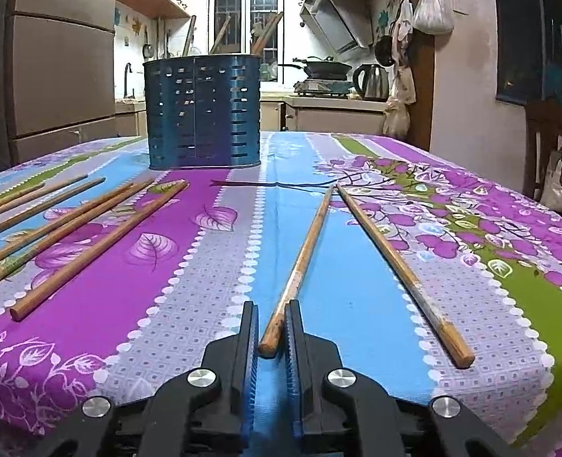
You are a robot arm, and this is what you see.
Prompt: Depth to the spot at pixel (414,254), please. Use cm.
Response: 19.5

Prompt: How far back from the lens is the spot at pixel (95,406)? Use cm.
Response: 6.3

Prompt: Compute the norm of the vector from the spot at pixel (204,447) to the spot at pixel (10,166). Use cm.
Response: 99.6

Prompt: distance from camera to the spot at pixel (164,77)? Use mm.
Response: 371

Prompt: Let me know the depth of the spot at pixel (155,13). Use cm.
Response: 258.3

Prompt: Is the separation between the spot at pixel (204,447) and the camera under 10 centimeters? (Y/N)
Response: Y

